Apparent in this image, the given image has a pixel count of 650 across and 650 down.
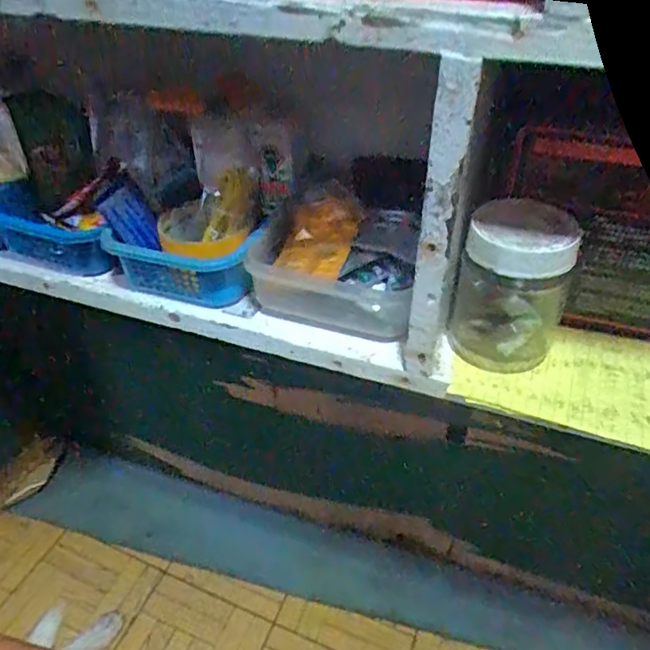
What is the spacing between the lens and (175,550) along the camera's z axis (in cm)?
110.3

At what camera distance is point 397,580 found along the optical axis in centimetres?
100.9

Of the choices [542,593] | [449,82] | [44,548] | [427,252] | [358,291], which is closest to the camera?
[449,82]

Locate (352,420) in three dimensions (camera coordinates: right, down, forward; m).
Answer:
(0.043, 0.150, 0.913)

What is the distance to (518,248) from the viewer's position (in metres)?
0.352

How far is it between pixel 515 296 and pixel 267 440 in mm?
656

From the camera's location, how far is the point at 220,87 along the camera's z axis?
1.379 feet

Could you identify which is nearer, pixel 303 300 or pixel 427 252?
pixel 427 252

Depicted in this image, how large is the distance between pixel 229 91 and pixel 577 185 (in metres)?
0.256

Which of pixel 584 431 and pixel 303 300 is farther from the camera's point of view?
pixel 303 300

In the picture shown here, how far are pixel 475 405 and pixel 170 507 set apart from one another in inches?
33.66

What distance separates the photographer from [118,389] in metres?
0.913

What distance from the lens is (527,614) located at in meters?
0.943

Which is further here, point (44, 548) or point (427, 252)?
point (44, 548)

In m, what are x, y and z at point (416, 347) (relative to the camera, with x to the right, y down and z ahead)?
(0.063, 0.016, 0.401)

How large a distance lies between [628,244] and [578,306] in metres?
0.054

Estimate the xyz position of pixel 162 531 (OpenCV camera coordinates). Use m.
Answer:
(-0.312, 0.396, 1.107)

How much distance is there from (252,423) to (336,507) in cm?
21.6

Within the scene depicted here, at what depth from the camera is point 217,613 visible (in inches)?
37.39

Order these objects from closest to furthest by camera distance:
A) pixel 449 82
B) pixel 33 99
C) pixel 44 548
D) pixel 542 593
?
pixel 449 82 < pixel 33 99 < pixel 542 593 < pixel 44 548

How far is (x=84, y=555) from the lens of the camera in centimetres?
104.2

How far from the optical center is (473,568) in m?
0.968

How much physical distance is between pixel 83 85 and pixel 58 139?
0.535 feet
